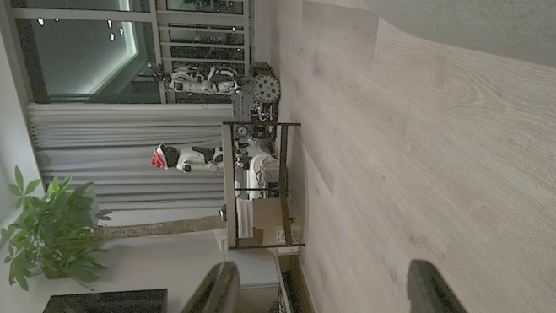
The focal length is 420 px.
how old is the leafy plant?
Can't tell from a photo.
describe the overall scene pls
It's an indoor room seen sideways, with a light wood-look floor and pale curtains beside big windows. Robot-like machines stand near the windows next to a dark metal frame, and there's a leafy green plant close by. Two dark gripper fingers poke in at the edge of the view.
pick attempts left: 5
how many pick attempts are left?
5 pick attempts
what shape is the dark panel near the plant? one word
Rectangular
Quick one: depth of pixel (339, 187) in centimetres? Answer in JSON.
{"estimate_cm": 173}
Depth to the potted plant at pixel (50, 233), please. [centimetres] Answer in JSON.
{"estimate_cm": 321}
